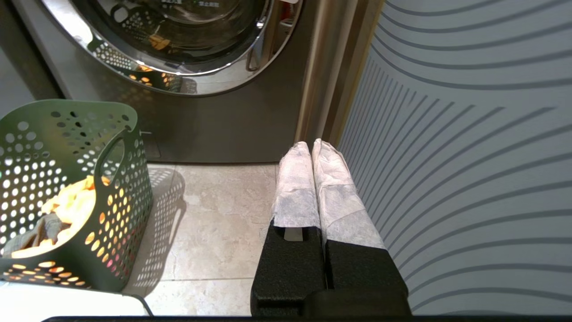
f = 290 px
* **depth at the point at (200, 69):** 69 cm
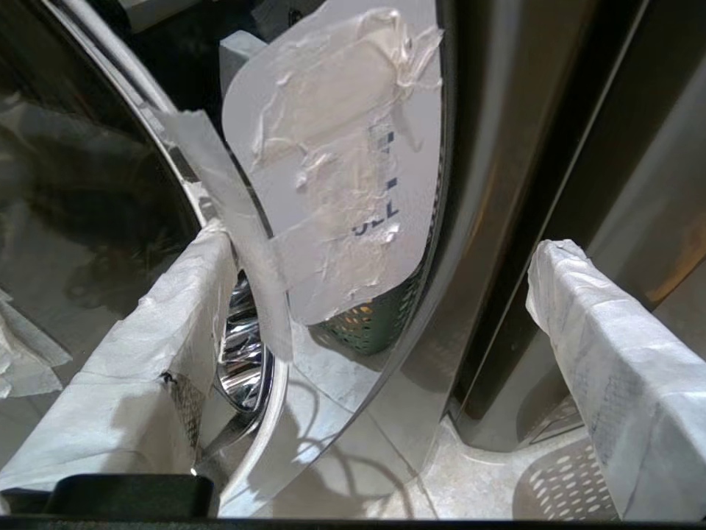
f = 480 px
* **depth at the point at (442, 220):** 16 cm
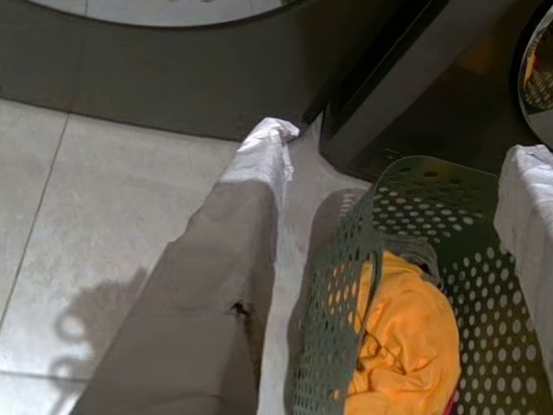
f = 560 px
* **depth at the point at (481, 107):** 70 cm
